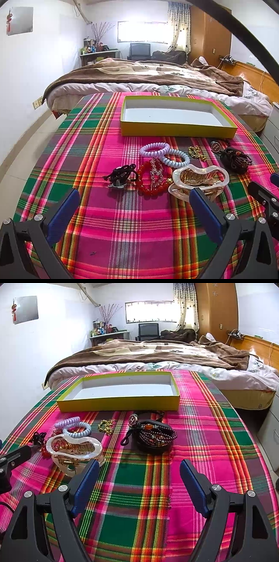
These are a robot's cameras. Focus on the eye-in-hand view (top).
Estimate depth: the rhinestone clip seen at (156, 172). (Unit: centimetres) 18.3 cm or so.
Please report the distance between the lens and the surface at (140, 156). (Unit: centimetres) 22.6 cm from the camera.
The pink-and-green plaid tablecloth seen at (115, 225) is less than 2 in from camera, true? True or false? false
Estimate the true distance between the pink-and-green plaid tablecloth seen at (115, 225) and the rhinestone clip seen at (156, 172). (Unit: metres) My estimate is 0.093 m.
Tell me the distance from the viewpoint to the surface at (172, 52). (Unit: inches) Somewhere near 87.7 in.
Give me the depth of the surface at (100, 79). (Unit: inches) 30.0 in or so.
